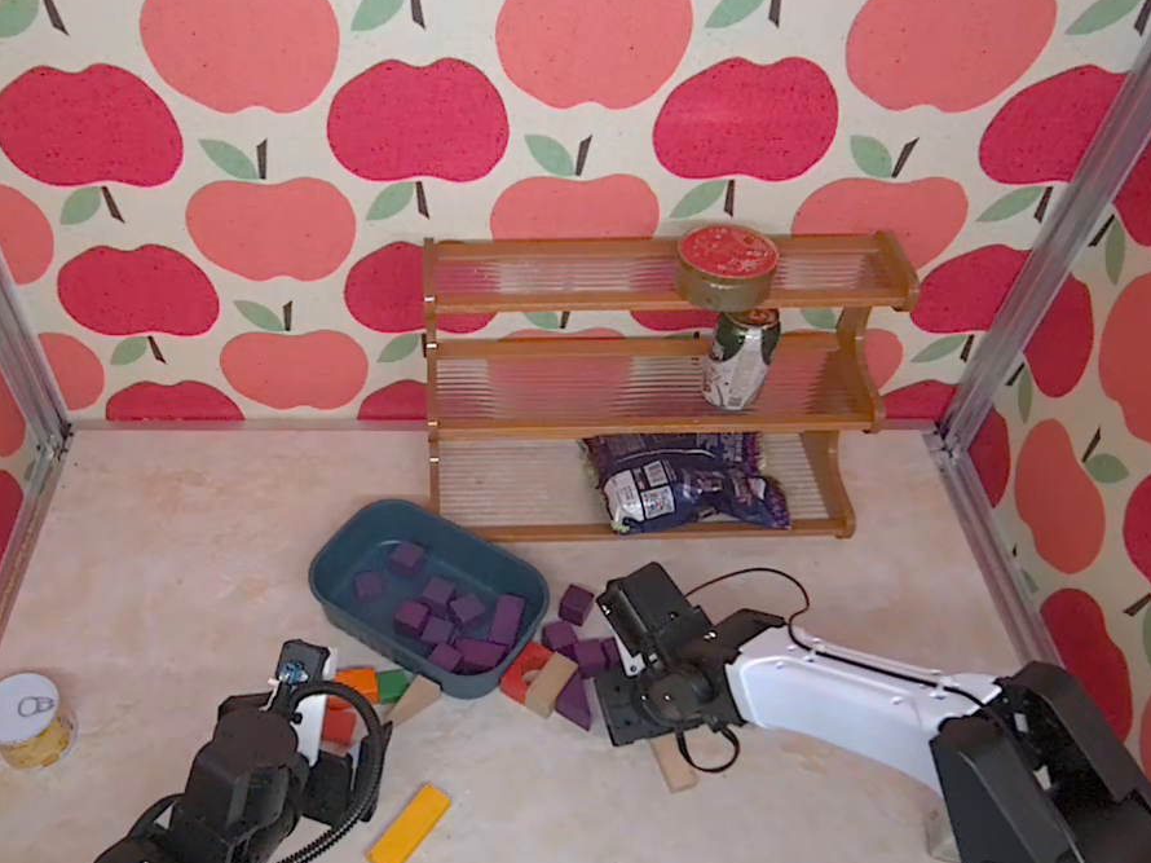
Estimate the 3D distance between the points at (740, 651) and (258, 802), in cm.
34.7
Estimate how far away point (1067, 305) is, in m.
1.06
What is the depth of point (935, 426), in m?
1.26
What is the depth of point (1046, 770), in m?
0.54
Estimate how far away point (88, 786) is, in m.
0.92
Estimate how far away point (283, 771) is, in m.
0.62
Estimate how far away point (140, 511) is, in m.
1.15
